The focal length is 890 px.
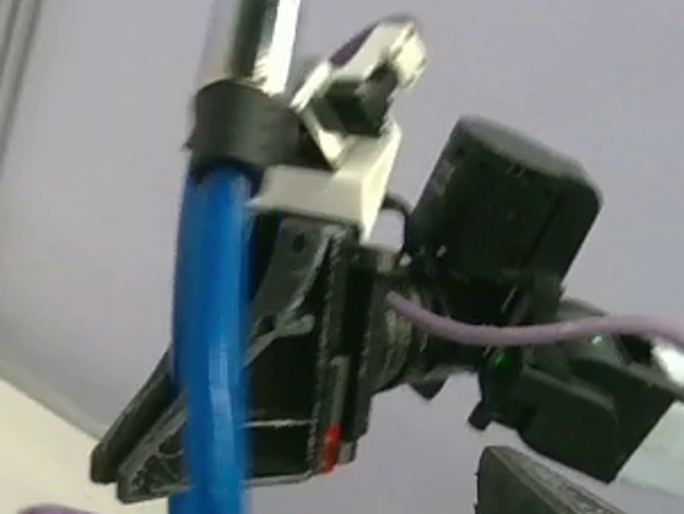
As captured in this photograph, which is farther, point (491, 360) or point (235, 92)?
point (491, 360)

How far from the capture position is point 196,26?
33.54 inches

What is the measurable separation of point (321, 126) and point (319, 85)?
0.015 meters

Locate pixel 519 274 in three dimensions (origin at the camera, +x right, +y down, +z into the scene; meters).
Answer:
(0.075, 0.008, 0.391)

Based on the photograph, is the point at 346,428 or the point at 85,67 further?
the point at 85,67

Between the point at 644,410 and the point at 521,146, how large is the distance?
0.423 ft

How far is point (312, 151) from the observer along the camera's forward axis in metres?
0.347

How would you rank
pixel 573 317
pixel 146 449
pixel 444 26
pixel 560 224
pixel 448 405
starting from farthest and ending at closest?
1. pixel 448 405
2. pixel 444 26
3. pixel 573 317
4. pixel 560 224
5. pixel 146 449

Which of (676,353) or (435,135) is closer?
(676,353)

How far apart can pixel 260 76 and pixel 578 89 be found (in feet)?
1.922

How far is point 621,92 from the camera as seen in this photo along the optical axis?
2.485ft

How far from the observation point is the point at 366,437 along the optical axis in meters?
0.891

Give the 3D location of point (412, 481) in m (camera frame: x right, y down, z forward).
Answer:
(0.070, 0.225, 0.886)

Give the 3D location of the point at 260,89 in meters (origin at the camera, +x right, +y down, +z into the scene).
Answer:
(-0.021, -0.041, 0.226)

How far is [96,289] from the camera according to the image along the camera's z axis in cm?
95.9

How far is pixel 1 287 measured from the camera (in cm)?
100.2

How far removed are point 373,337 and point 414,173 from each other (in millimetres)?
488

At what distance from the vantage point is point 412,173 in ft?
2.701

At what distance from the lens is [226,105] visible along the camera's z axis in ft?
0.727

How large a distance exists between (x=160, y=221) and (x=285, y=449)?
0.606 meters

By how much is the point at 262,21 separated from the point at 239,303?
2.97 inches

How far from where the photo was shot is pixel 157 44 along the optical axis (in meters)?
0.868

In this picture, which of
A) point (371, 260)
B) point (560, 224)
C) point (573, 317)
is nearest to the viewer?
point (371, 260)
